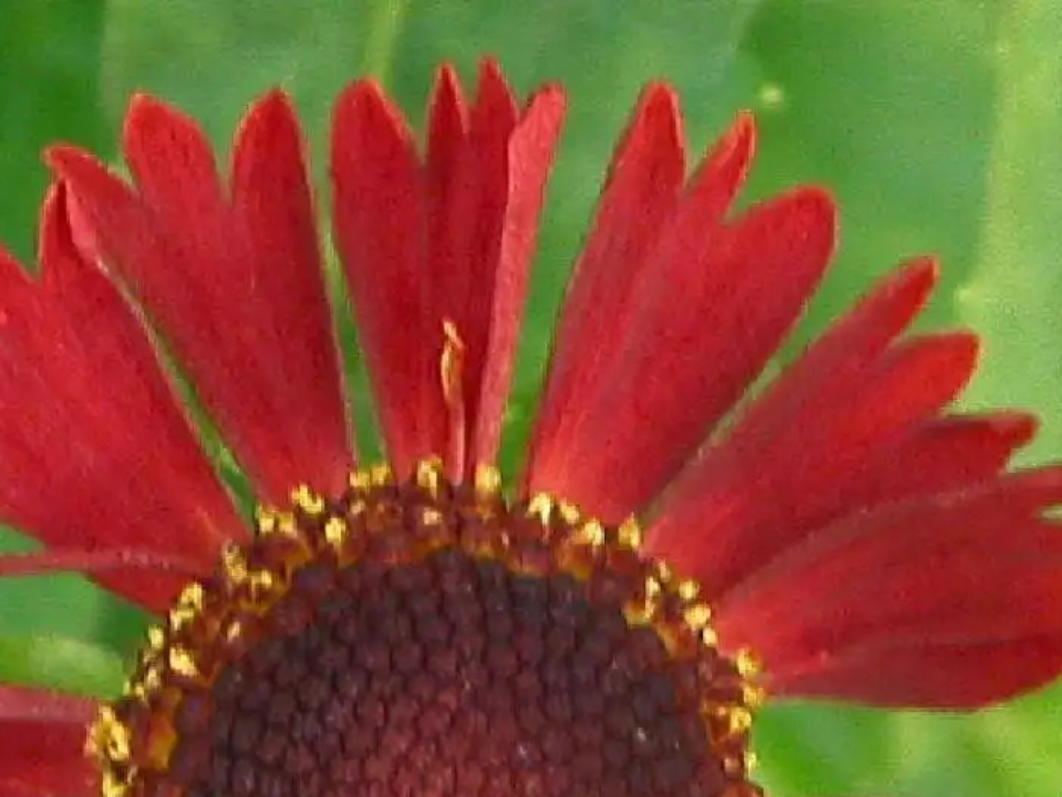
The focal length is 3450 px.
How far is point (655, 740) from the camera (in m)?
0.100
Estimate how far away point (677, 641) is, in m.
0.105
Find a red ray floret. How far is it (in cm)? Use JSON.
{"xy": [670, 314], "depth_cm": 9.9}
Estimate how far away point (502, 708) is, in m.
0.097
